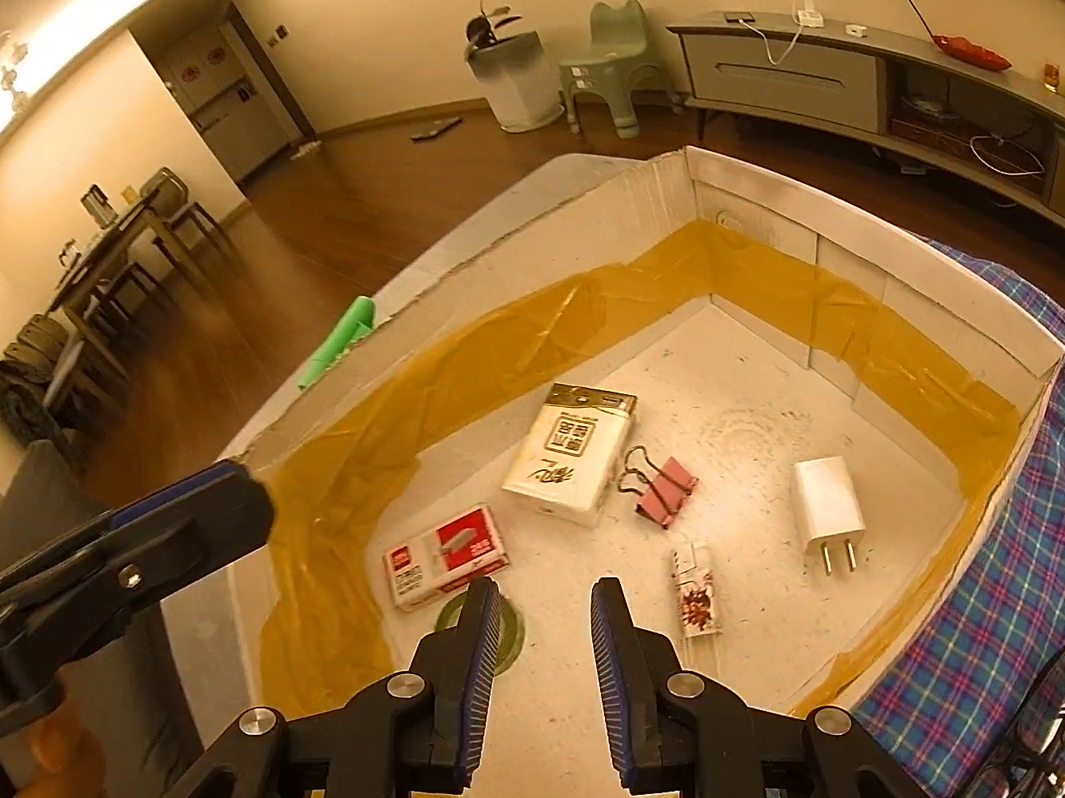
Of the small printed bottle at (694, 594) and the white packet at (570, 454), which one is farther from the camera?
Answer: The white packet
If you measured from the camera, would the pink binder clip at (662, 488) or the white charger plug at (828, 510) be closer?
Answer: The white charger plug
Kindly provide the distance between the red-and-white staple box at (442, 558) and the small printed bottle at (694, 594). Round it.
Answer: 14cm
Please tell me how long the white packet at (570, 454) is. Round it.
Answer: 8cm
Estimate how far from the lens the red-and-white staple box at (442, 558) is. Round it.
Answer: 27cm
